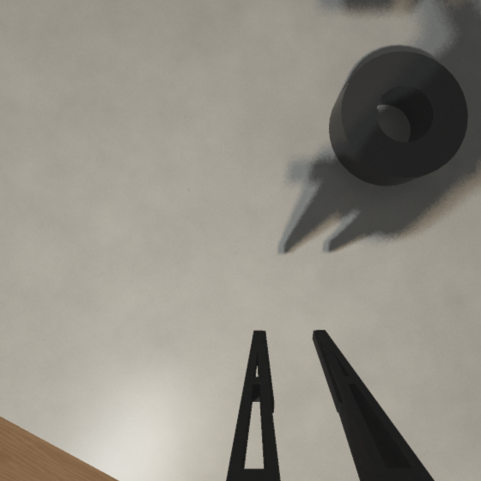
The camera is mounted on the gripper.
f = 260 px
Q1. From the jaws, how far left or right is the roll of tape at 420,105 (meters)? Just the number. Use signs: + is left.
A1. -0.083

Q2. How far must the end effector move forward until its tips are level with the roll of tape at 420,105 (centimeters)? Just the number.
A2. 8.1

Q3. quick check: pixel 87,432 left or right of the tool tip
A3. left

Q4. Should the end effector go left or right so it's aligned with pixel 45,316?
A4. left

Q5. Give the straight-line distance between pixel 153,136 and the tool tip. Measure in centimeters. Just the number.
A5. 13.6

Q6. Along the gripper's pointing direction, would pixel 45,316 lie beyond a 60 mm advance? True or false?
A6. false

